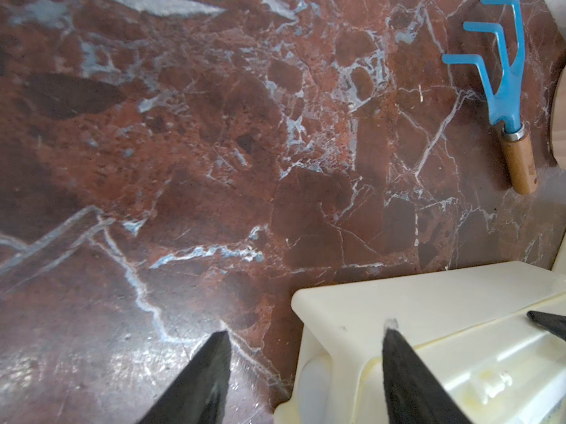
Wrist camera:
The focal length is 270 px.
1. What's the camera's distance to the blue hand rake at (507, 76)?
About 226 mm.
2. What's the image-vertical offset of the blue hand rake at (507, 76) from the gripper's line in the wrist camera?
Up 66 mm.
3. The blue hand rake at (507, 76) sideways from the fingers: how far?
Right 168 mm.
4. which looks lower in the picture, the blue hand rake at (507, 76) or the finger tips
The finger tips.
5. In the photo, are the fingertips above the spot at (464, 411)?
Yes.
